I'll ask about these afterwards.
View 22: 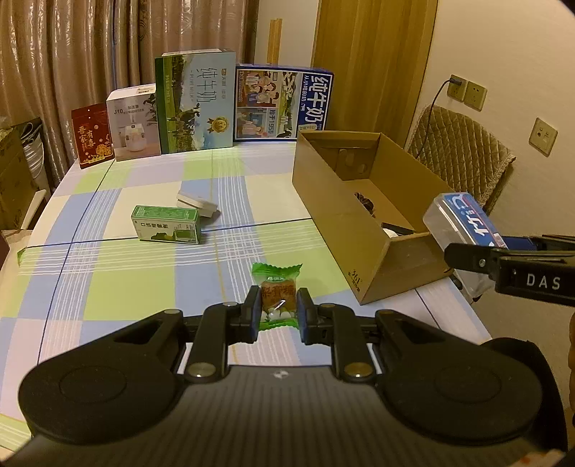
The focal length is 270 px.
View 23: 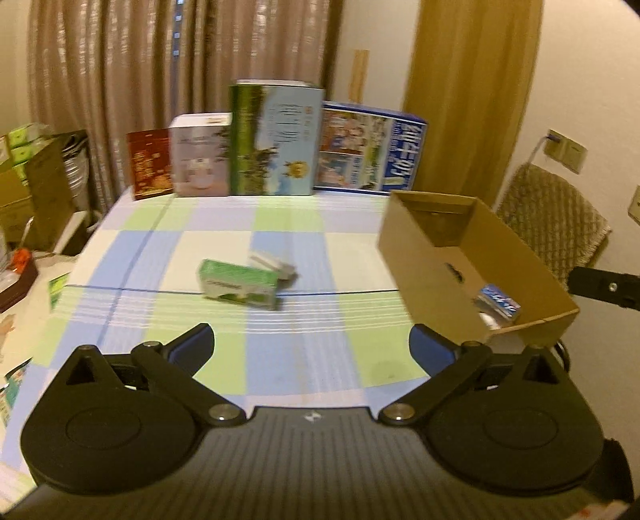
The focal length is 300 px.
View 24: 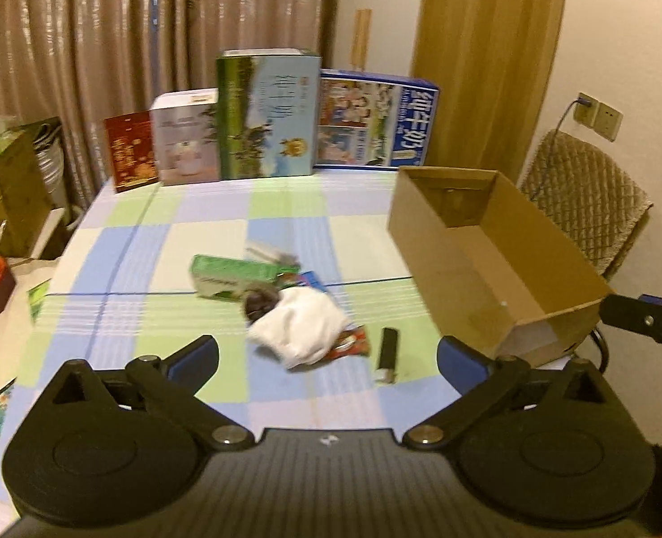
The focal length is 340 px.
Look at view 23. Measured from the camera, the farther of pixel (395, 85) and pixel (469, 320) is pixel (395, 85).
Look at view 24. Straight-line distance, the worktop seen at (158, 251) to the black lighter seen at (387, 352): 39.1cm.
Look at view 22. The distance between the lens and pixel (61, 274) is 34.1cm.
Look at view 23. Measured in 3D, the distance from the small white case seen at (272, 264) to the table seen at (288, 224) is 19.8cm.
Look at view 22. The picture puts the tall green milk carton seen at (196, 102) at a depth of 60.3cm.
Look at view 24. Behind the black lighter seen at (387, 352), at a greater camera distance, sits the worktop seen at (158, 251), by 10.2cm.
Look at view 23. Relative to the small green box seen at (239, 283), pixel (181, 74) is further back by 75.8cm.
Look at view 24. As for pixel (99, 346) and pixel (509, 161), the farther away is pixel (509, 161).
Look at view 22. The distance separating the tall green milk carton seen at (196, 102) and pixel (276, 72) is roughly 22.9cm.
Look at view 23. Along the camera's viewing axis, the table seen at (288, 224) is 62.7cm out.
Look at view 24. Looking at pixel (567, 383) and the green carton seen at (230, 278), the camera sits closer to pixel (567, 383).
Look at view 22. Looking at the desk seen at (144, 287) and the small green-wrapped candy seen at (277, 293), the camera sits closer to the small green-wrapped candy.
